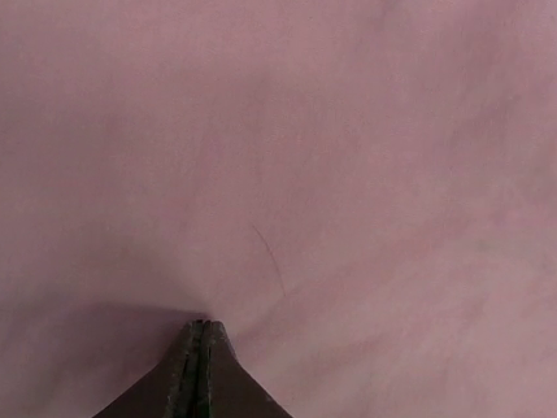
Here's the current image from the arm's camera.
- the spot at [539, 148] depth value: 18cm.
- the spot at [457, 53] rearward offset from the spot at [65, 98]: 4cm.
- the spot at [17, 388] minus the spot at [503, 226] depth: -5cm.
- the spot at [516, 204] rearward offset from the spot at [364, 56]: 3cm.
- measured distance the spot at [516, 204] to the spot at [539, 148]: 2cm.
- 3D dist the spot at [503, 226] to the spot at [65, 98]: 15cm.
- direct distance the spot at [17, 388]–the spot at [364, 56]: 13cm.
